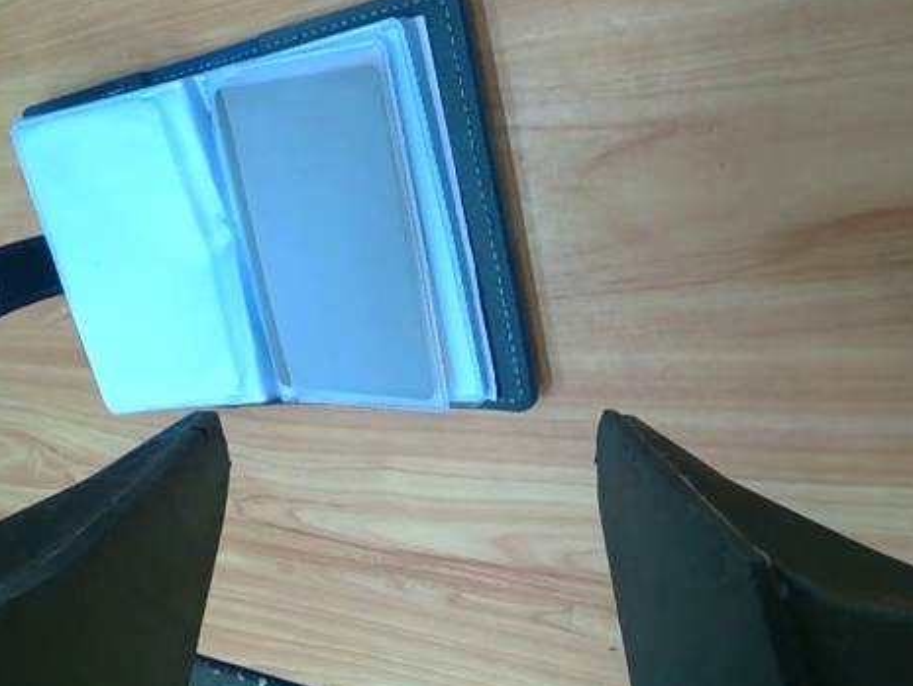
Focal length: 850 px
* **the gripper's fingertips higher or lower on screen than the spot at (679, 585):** higher
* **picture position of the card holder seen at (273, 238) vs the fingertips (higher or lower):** higher
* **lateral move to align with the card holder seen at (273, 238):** 3 centimeters left
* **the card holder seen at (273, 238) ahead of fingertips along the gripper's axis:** 8 centimeters
